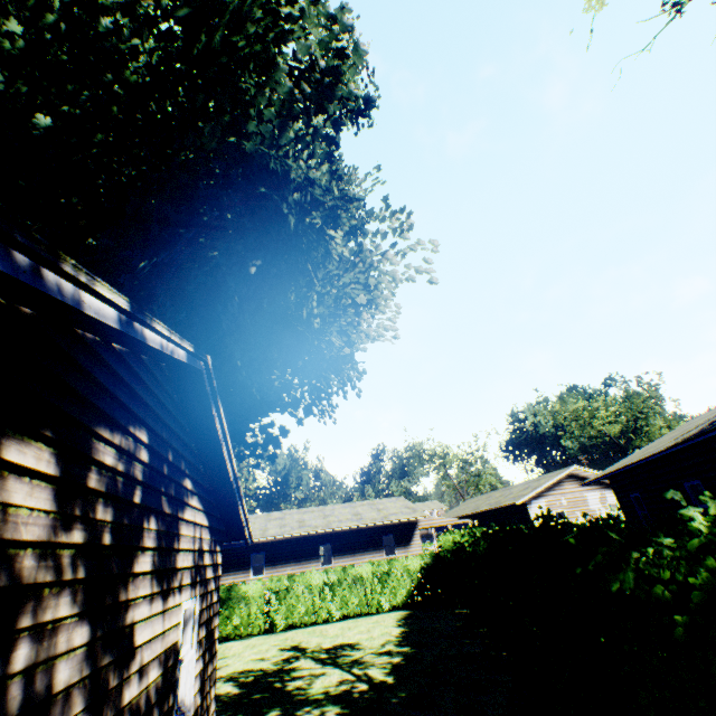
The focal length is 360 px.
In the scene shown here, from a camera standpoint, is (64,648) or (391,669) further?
(391,669)

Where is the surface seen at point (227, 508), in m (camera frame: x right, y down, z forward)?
(-3.03, 3.49, 8.31)

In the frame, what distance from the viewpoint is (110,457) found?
3.53m

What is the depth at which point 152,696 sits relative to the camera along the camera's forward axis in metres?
4.27

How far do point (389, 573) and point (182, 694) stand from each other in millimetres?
14311

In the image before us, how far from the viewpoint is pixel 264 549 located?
26.9 m

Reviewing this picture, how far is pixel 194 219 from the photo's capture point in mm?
10789

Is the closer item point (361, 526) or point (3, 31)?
point (3, 31)

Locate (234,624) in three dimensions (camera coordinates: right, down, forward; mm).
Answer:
(-5687, 12274, 16469)

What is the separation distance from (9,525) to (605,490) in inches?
1486

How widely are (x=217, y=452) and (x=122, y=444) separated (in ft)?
10.4

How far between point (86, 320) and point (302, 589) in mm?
19934

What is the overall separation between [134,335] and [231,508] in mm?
6597

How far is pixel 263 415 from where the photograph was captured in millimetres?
18469

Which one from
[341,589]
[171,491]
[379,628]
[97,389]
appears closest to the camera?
[97,389]

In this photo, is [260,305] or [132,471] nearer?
[132,471]

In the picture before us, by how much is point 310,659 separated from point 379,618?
5895mm

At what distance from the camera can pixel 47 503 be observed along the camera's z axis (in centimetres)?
261

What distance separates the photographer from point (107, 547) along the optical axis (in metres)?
3.41

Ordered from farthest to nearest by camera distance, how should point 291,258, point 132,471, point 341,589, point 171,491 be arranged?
point 341,589 > point 291,258 > point 171,491 > point 132,471

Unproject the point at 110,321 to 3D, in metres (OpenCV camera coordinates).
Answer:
(-1.78, -0.26, 2.58)

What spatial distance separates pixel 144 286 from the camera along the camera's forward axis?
9.14 m

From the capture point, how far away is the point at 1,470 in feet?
7.26
